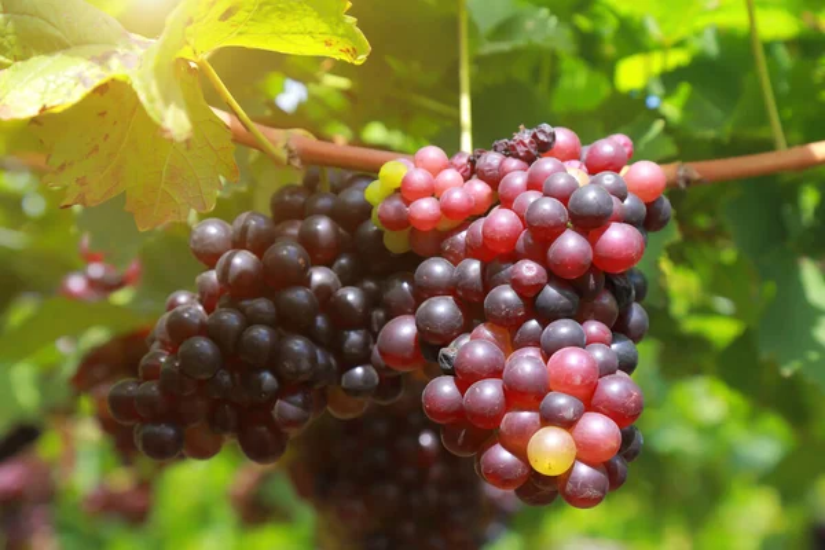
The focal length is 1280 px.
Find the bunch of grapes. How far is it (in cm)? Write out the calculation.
Pixel: (530, 310)
Edges: (513, 156), (546, 502)
Apparent size = √((546 - 513)² + (502 - 156)²) = 348 px
Actual size ≈ 13.4 cm
Depth = focal length · actual size / apparent size = 1280 · 13.4 / 348 = 49.3 cm
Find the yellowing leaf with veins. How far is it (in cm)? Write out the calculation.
Pixel: (138, 154)
Edges: (41, 139), (237, 169)
Apparent size = √((237 - 41)² + (169 - 139)²) = 198 px
Actual size ≈ 8.1 cm
Depth = focal length · actual size / apparent size = 1280 · 8.1 / 198 = 52.4 cm
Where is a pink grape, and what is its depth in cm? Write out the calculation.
Pixel: (616, 248)
Edges: (593, 252), (644, 241)
Apparent size = √((644 - 593)² + (252 - 241)²) = 52 px
Actual size ≈ 2.0 cm
Depth = focal length · actual size / apparent size = 1280 · 2.0 / 52 = 49.2 cm
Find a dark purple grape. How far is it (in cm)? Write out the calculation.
Pixel: (321, 239)
Edges: (311, 216), (329, 264)
Apparent size = √((329 - 311)² + (264 - 216)²) = 51 px
Actual size ≈ 2.2 cm
Depth = focal length · actual size / apparent size = 1280 · 2.2 / 51 = 55.2 cm
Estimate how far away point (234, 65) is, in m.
0.696
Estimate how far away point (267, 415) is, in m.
0.556
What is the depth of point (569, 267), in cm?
48.5
